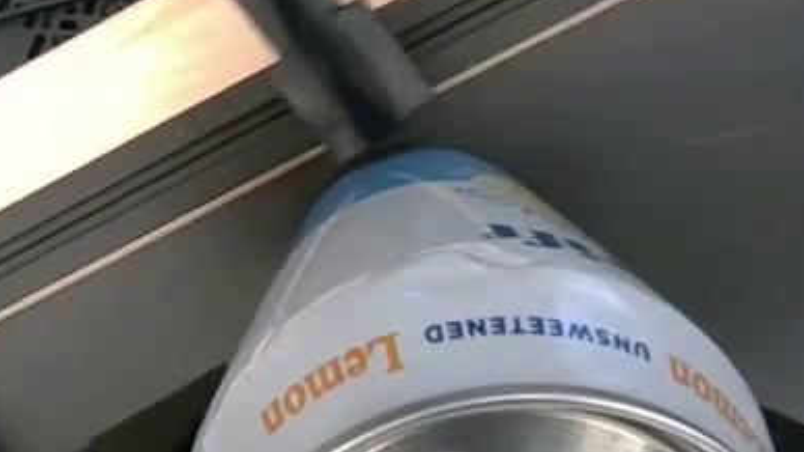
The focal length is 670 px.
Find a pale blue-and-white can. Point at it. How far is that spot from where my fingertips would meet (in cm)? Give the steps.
Where the fingertips would meet: pixel (456, 401), depth ≈ 11.0 cm
Pale blue-and-white can: pixel (492, 446), depth ≈ 6.2 cm
Ahead = object depth - fingertip depth = 6.2 - 11.0 = -4.8 cm
Right of the fingertips ≈ -0.1 cm
Down from the fingertips ≈ -0.4 cm
Total distance = √(ahead² + right² + down²) = √((-4.8)² + (-0.1)² + (-0.4)²) = 4.8 cm
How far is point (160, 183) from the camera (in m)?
0.144
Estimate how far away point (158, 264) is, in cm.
15.1
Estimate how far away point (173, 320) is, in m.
0.157
